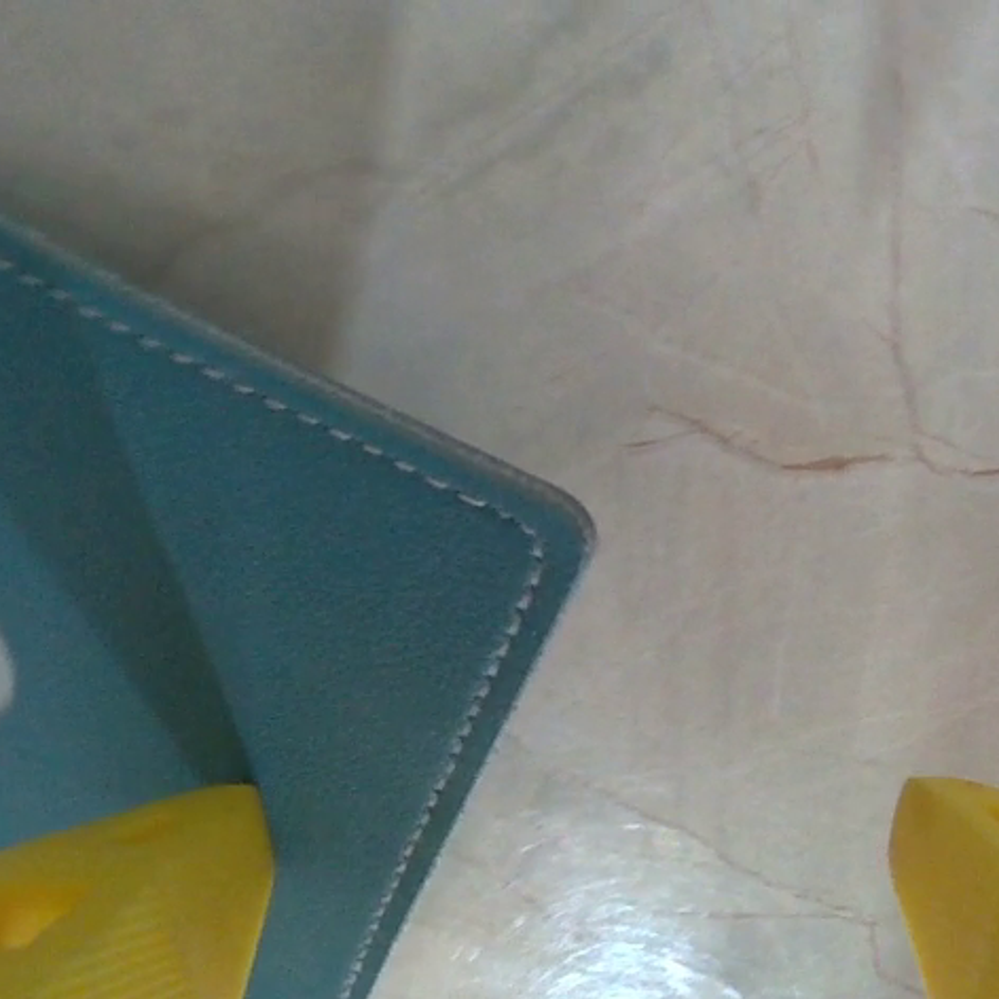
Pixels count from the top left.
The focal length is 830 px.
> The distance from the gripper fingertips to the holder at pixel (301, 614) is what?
About 3.9 centimetres straight-line.
